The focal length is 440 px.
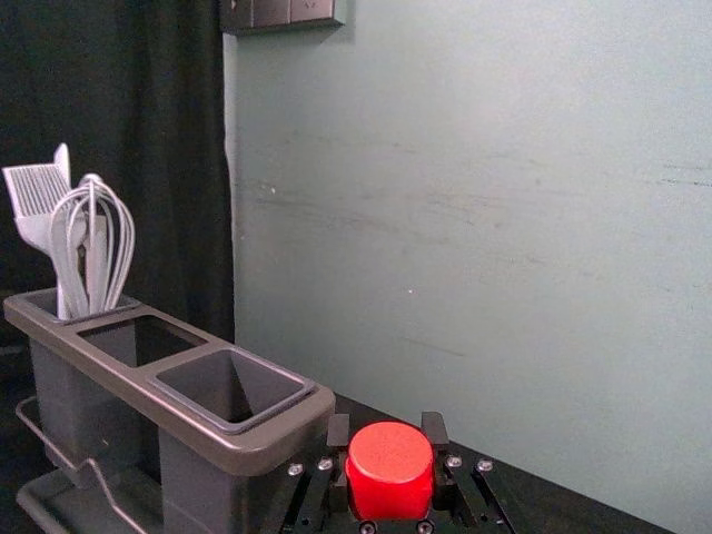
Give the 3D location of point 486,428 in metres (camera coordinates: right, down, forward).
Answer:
(0.221, 0.271, 0.732)

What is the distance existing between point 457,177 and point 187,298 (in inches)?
24.35

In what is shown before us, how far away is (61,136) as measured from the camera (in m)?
0.746

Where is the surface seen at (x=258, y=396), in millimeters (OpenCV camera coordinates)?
(-50, 66, 225)

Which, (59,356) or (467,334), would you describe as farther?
(467,334)

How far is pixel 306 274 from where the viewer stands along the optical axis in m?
0.870

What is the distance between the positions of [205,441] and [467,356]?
61.1cm

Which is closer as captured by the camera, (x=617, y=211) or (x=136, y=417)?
(x=136, y=417)

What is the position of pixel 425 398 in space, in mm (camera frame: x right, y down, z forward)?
(126, 235, 783)

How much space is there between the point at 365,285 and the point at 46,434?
562 mm

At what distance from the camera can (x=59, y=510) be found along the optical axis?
0.313 meters

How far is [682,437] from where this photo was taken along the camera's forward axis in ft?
1.918

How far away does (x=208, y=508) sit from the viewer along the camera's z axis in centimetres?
19.5

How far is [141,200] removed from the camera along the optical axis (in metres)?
0.853

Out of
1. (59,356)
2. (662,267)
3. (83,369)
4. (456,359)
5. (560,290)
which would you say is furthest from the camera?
(456,359)

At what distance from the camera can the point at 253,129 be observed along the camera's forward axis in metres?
0.876

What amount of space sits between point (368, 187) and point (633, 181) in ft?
1.286

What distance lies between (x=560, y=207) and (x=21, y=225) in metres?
0.600

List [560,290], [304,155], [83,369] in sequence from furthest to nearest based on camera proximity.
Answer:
[304,155] > [560,290] > [83,369]

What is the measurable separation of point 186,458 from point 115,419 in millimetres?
127

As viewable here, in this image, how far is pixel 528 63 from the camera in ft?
1.947

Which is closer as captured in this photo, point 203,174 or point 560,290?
point 560,290

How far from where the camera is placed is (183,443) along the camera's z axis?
19.7 cm
